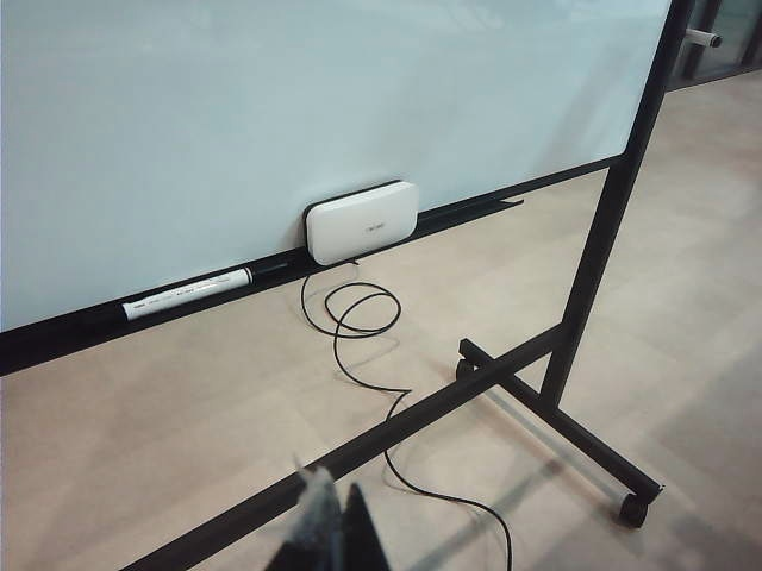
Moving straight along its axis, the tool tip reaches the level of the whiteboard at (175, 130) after 349 millimeters.
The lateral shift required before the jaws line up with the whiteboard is 157 millimeters left.
